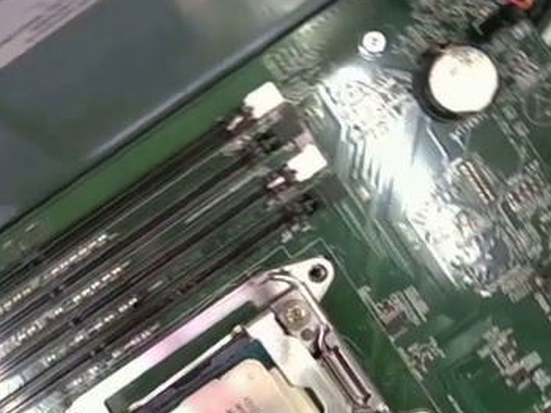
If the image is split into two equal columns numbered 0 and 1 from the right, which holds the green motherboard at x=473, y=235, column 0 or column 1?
column 0
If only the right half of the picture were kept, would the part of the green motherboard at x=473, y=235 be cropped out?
no
